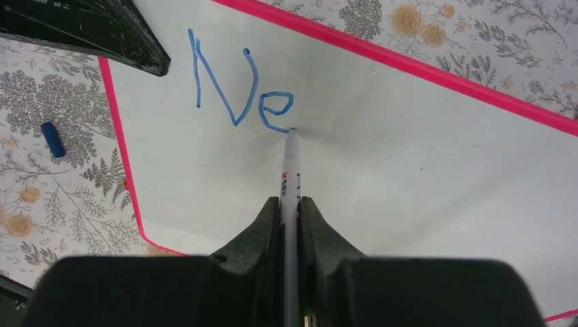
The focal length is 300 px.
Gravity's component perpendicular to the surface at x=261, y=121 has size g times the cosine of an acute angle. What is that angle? Approx. 46°
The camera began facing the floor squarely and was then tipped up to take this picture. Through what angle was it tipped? Approx. 3°
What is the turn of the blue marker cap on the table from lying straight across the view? Approx. 72°
